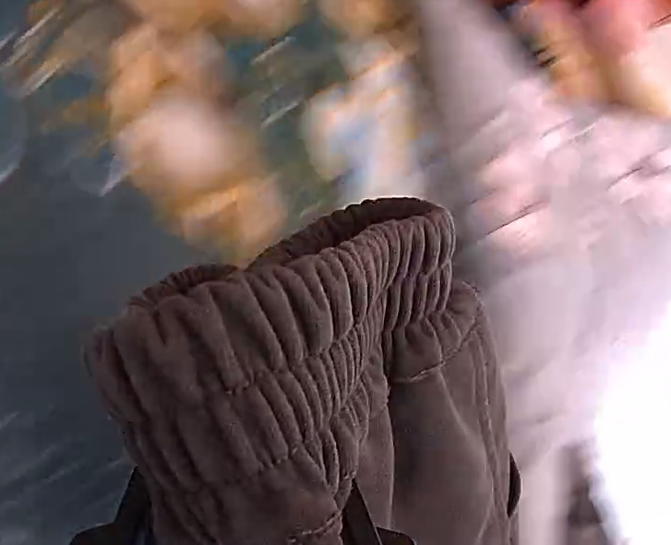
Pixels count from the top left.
Please give distance of pixel x=224, y=40 from pixel x=209, y=169. In cm, please. Format: JSON
Answer:
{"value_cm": 7.8}
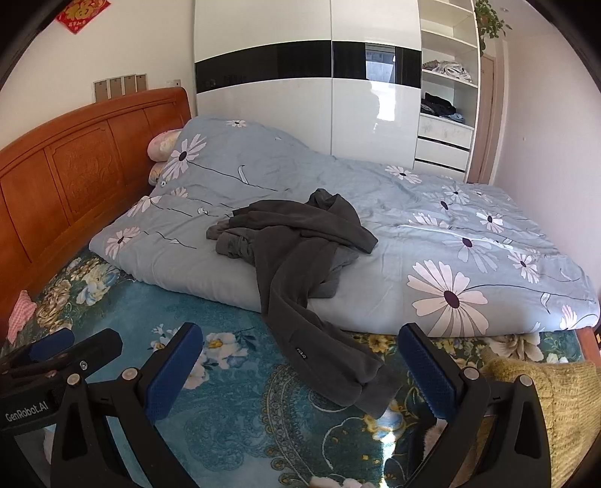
Please give distance of pixel x=441, y=265 from pixel x=190, y=270. In cm, please. Format: JSON
Answer:
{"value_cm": 62.1}
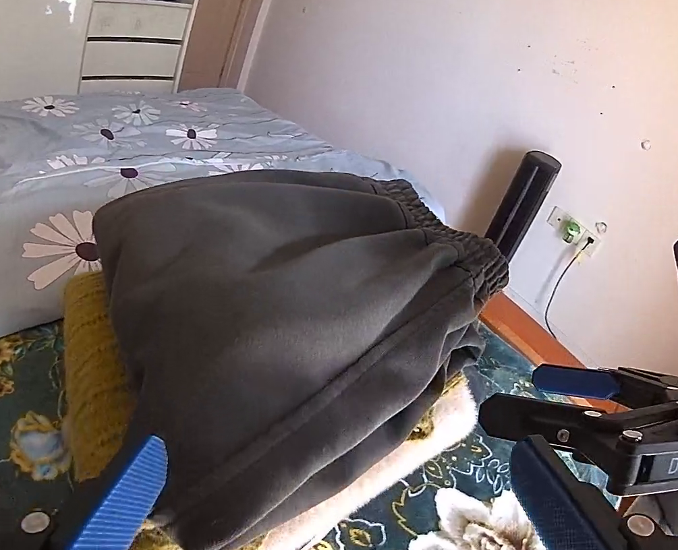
Please give distance of pixel x=243, y=462 from pixel x=575, y=133. In cm, please. Format: JSON
Answer:
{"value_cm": 183.9}
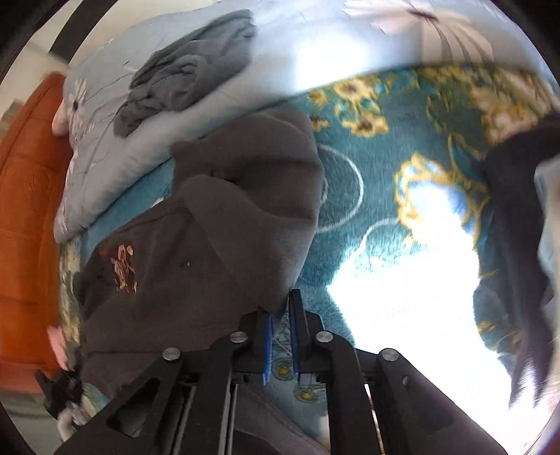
Please give distance of pixel x=358, y=122 from pixel x=355, y=182. In cm, please. Format: JSON
Answer:
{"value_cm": 6.6}
